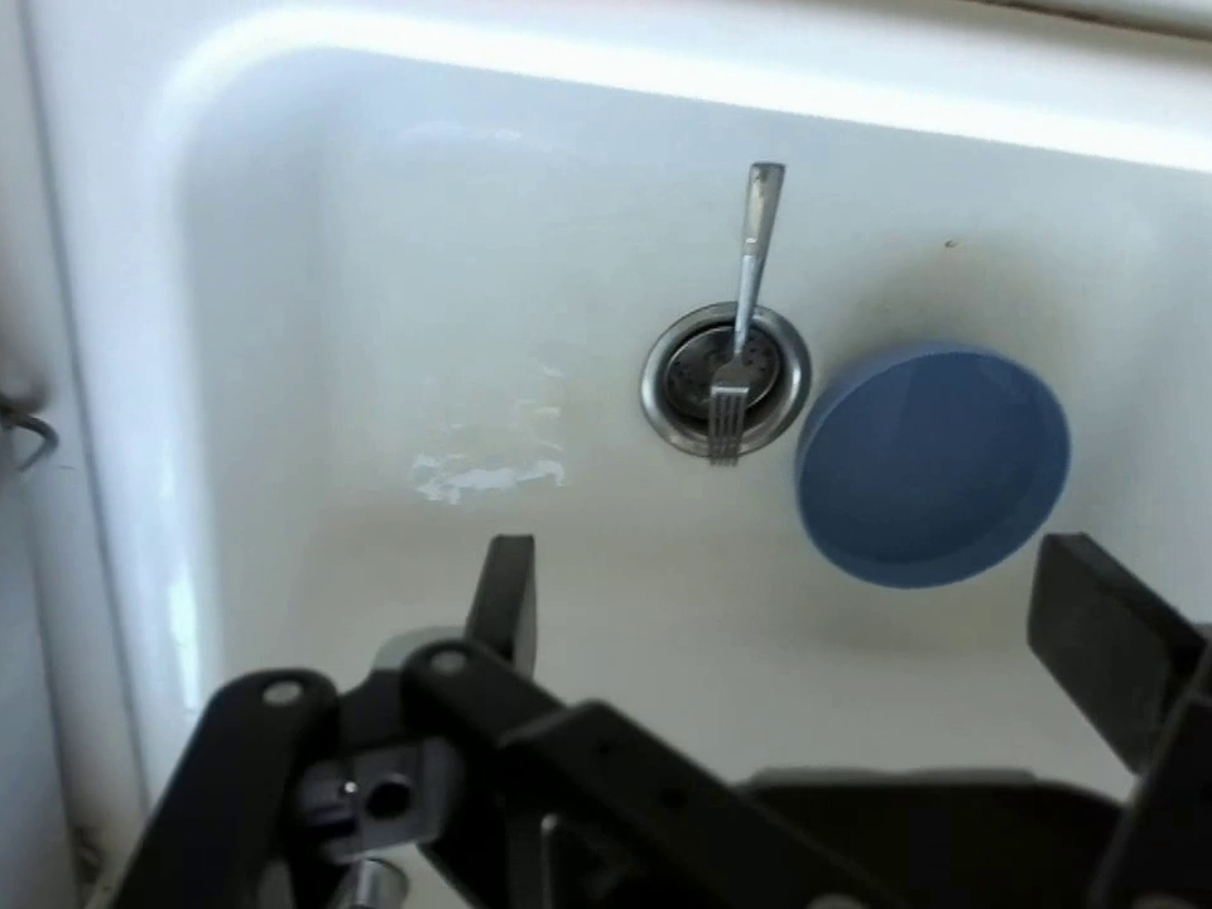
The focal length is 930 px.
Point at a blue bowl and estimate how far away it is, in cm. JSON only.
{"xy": [929, 467], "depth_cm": 64.5}
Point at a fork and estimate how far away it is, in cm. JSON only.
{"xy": [746, 304], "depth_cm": 60.6}
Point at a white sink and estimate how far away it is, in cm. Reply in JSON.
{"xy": [457, 314], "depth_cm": 57.5}
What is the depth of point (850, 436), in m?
0.63
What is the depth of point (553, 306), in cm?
58.4
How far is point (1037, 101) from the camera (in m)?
0.35
